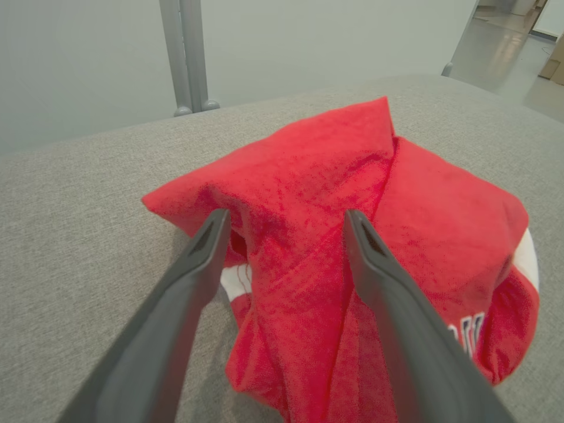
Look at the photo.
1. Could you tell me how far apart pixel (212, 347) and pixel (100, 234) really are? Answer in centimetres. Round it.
11 centimetres
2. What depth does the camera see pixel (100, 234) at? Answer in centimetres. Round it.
19 centimetres
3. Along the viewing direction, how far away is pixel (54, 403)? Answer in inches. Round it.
5 inches
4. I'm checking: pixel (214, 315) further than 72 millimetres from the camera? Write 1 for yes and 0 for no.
1
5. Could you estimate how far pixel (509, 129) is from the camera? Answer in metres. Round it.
0.40 metres
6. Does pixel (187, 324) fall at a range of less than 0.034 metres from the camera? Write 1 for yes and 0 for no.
0
